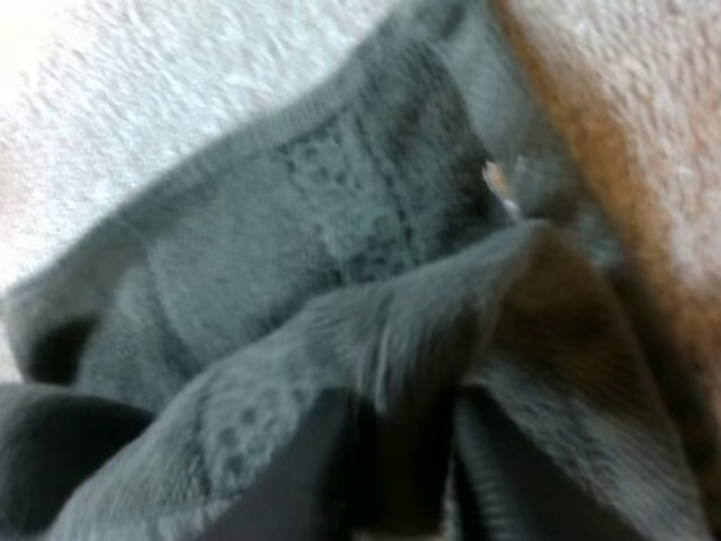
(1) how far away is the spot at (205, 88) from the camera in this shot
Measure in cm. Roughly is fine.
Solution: The spot at (205, 88) lies at roughly 19 cm from the camera.
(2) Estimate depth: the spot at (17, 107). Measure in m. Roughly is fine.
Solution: The spot at (17, 107) lies at roughly 0.25 m from the camera.
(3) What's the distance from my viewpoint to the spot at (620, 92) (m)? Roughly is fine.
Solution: The spot at (620, 92) appears at a camera distance of 0.13 m.
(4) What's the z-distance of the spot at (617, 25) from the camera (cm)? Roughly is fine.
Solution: In camera coordinates, the spot at (617, 25) has a depth of 13 cm.
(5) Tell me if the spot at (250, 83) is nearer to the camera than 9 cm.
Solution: No.
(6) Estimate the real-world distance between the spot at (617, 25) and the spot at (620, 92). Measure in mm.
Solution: The Euclidean distance from the spot at (617, 25) to the spot at (620, 92) measures 12 mm.
